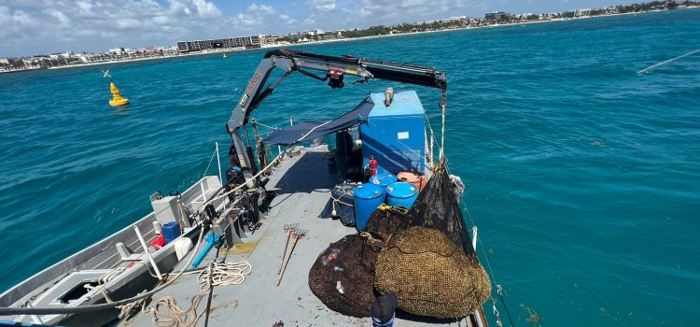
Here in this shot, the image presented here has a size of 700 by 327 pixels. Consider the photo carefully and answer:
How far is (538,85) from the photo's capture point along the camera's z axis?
36188mm

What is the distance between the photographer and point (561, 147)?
19.4 m

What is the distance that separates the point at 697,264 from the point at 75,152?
40.2 m

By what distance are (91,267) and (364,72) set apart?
408 inches

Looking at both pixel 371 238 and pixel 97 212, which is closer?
pixel 371 238

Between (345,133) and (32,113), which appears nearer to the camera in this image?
(345,133)

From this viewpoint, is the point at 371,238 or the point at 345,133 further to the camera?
the point at 345,133

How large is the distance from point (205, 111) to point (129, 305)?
118 feet

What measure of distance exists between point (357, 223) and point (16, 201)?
23.1m

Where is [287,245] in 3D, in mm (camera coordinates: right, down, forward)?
(-1857, 2408, 8977)

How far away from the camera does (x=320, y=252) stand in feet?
28.3

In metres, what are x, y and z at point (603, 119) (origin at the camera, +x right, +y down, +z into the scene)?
(19.51, -3.41, 23.44)

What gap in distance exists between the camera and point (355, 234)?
894 centimetres

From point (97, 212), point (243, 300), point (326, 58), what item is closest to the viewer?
point (243, 300)

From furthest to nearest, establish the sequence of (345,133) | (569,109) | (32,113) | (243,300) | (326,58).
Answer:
(32,113) > (569,109) > (345,133) > (326,58) > (243,300)

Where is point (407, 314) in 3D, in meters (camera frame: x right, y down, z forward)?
(1.24, 3.25, 6.57)

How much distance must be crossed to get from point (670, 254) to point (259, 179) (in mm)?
15116

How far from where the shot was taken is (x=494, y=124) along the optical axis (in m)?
24.8

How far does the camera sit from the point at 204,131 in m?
30.8

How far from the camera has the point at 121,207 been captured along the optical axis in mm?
17438

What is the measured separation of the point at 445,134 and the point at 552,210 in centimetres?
1189

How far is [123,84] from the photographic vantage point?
79062mm

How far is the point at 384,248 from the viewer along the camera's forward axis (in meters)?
7.10
